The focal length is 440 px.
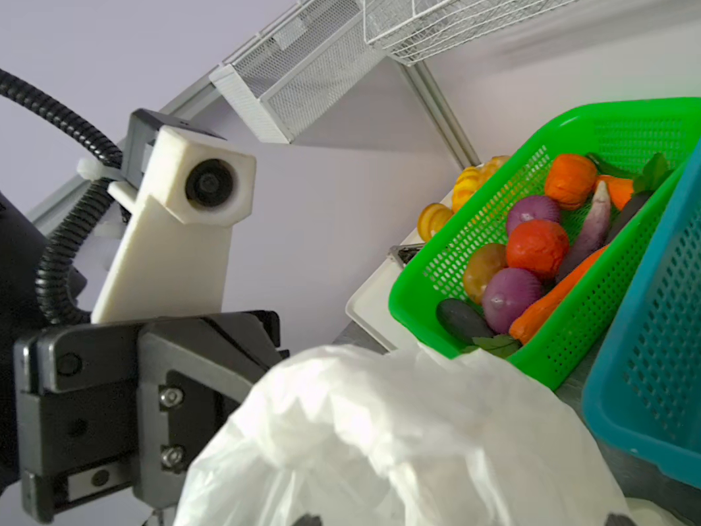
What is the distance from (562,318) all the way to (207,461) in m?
0.301

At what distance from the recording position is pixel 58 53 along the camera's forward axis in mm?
660

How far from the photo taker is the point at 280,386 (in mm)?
119

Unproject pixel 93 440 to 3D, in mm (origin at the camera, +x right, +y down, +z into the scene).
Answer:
(-93, 63, 193)

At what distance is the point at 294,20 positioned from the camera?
2.352ft

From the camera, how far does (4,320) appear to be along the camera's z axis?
0.780 feet

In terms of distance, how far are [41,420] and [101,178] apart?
0.099 meters

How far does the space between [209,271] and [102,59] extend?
0.566m

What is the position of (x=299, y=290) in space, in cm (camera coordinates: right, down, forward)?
(-7.6, 4.5, 80.1)

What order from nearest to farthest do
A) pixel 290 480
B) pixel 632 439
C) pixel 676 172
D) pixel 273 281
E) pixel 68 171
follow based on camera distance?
pixel 290 480 → pixel 632 439 → pixel 676 172 → pixel 68 171 → pixel 273 281

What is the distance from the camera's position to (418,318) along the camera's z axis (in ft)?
1.742

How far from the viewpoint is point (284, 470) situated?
125mm

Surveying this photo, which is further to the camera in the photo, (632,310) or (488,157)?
(488,157)

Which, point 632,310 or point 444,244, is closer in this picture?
point 632,310

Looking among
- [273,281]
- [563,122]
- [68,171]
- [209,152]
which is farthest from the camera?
[273,281]

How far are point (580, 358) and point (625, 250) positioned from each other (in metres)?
0.109

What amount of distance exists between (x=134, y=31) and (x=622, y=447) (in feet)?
2.395

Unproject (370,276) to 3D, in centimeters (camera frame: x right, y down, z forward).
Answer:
(4.6, 2.4, 84.0)

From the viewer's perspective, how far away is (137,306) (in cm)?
21.0

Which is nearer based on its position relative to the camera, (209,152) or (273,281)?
(209,152)

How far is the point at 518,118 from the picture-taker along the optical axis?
2.267ft

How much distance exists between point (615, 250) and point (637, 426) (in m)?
0.146

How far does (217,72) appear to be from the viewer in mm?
661
